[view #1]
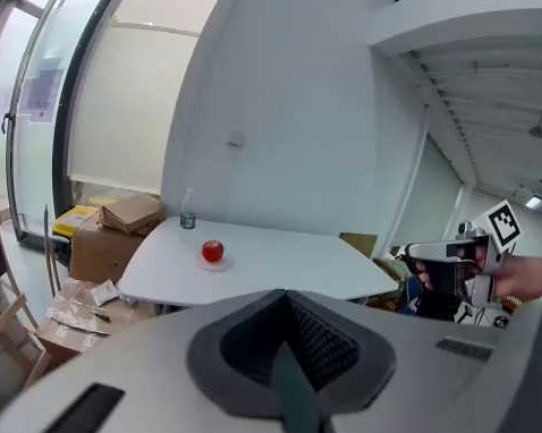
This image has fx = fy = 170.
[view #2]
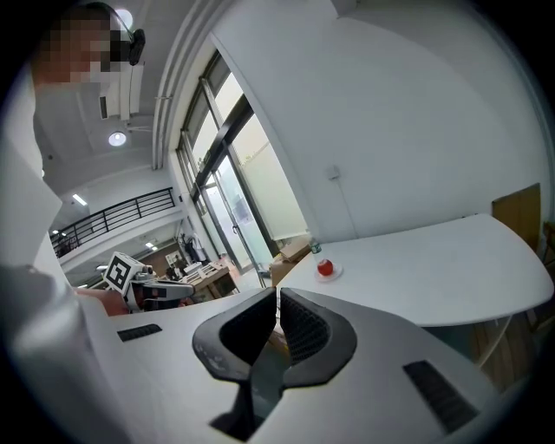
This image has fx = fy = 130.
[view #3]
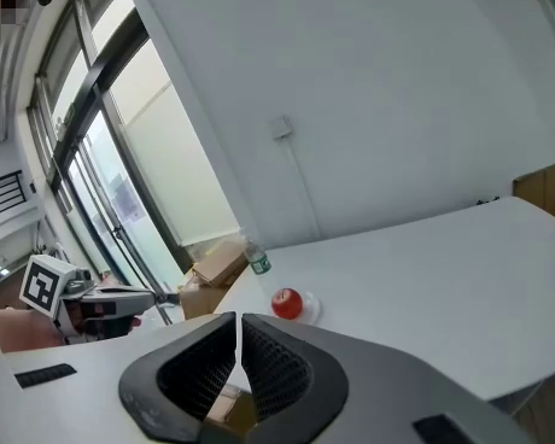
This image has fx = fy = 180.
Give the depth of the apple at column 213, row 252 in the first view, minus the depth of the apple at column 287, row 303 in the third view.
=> 15.0 cm
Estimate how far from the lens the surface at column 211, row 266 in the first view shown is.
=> 56.9 cm
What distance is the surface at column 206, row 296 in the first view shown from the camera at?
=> 45.0 cm
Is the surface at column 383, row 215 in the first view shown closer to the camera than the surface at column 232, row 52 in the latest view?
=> Nope
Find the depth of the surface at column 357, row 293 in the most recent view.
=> 44.3 cm
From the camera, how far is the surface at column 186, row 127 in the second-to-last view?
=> 263.4 cm
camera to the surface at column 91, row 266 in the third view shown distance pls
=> 208.9 cm
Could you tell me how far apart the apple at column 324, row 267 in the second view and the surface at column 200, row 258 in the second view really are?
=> 351.7 cm
